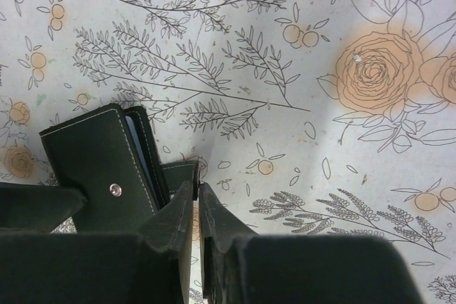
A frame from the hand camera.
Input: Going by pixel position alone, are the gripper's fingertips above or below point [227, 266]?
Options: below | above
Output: above
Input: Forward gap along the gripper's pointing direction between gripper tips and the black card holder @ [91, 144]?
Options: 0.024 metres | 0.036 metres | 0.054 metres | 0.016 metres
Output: 0.036 metres
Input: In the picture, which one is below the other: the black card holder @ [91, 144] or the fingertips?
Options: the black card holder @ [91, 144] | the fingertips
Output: the fingertips
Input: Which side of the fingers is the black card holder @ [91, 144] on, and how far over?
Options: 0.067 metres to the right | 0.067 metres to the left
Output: 0.067 metres to the left
